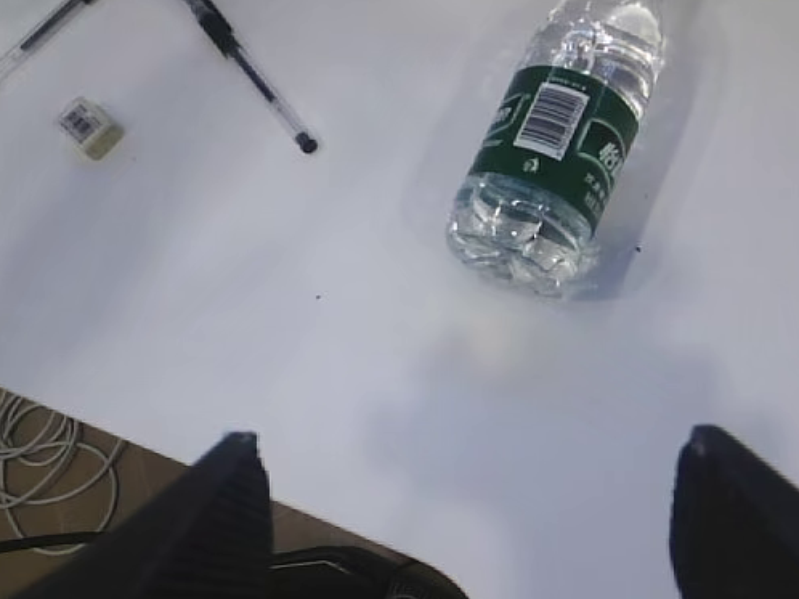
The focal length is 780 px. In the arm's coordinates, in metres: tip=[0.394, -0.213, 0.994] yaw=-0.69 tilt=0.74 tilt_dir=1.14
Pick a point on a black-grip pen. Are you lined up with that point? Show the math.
Black-grip pen: at (210, 20)
Going straight down, the gripper lands at: (575, 487)
Error right in the image ≈ -0.197 m
Error up in the image ≈ 0.260 m
Image right, in the arm's axes = (cos(yaw), sin(yaw)) = (cos(-0.69), sin(-0.69)) = (0.771, -0.637)
Image up, in the arm's axes = (-sin(yaw), cos(yaw)) = (0.637, 0.771)
Move = error right × image right + error up × image up = -0.197 × (0.771, -0.637) + 0.260 × (0.637, 0.771) = (0.014, 0.326) m
New position = tip + move = (0.394, -0.213) + (0.014, 0.326) = (0.408, 0.113) m
Distance to move = √(0.014² + 0.326²) = 0.326 m
Lined up (within 0.02 m)? 0.326 ≥ 0.02, so no
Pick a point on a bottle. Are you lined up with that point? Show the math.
Bottle: at (531, 196)
Going straight down, the gripper lands at: (575, 487)
Error right in the image ≈ -0.009 m
Error up in the image ≈ 0.111 m
Image right, in the arm's axes = (cos(yaw), sin(yaw)) = (cos(-0.69), sin(-0.69)) = (0.771, -0.637)
Image up, in the arm's axes = (-sin(yaw), cos(yaw)) = (0.637, 0.771)
Move = error right × image right + error up × image up = -0.009 × (0.771, -0.637) + 0.111 × (0.637, 0.771) = (0.064, 0.091) m
New position = tip + move = (0.394, -0.213) + (0.064, 0.091) = (0.458, -0.122) m
Distance to move = √(0.064² + 0.091²) = 0.111 m
Lined up (within 0.02 m)? 0.111 ≥ 0.02, so no
